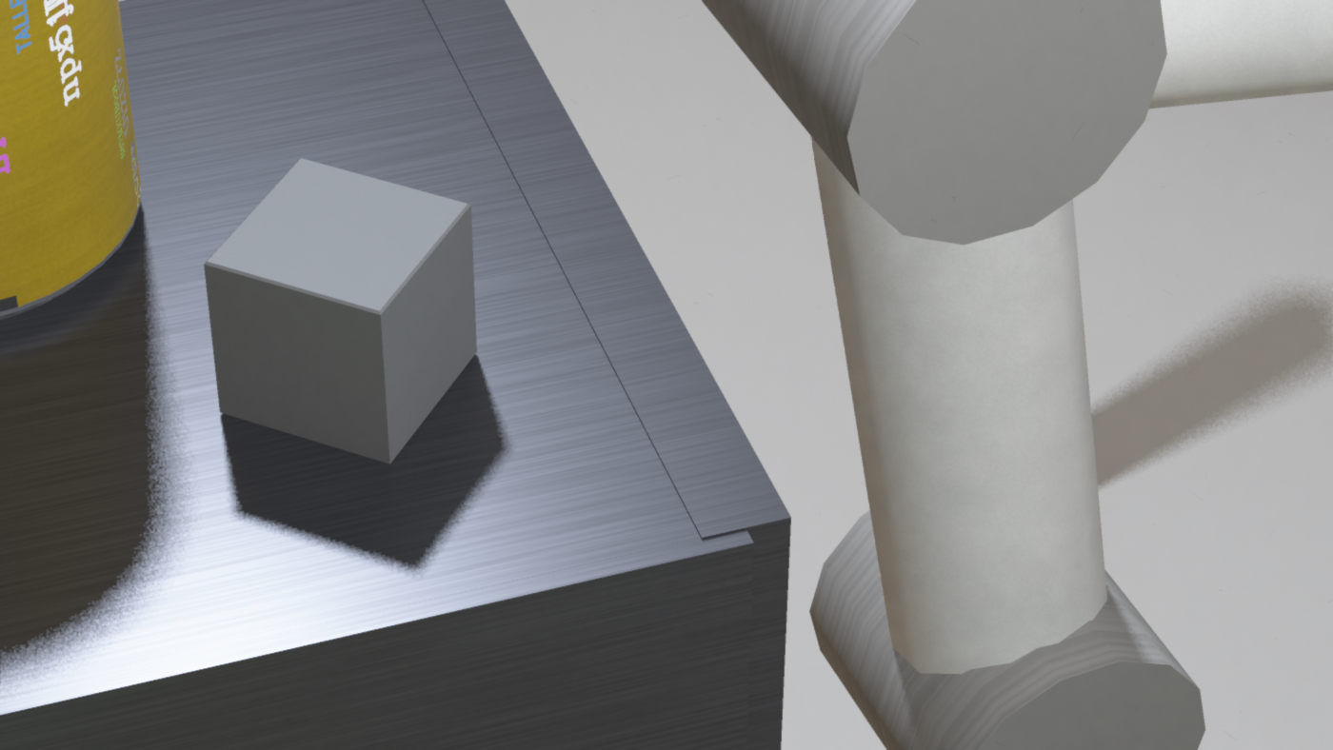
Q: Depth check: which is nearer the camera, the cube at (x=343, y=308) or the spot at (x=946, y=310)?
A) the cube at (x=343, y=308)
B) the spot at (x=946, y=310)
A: A
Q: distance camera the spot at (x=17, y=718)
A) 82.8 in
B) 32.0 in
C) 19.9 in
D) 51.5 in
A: C
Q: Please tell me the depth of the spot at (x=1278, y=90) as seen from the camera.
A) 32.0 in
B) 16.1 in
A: A
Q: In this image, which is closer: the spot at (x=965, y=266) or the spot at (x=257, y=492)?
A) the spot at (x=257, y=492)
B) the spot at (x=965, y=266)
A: A
